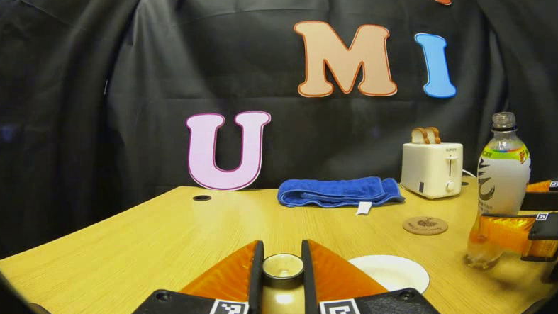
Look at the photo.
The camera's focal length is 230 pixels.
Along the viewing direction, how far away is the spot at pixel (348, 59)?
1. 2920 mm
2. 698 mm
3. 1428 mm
2

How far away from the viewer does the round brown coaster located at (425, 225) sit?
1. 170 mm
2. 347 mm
2

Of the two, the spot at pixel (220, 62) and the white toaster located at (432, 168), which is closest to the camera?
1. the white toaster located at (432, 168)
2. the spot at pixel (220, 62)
1

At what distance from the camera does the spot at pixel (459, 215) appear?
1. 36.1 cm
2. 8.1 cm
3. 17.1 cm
1

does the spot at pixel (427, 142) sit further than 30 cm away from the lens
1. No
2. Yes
2

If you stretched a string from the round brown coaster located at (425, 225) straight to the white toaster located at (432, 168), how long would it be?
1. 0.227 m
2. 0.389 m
1

